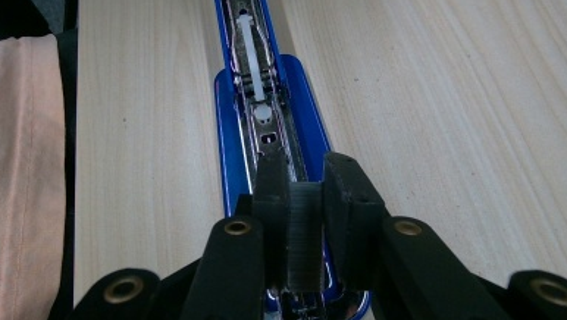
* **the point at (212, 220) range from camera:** 0.156 meters
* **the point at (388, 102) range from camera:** 0.168 meters
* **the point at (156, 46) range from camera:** 0.194 meters
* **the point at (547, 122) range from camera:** 0.157 meters
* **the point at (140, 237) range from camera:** 0.157 meters
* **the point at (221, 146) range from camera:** 0.162 meters
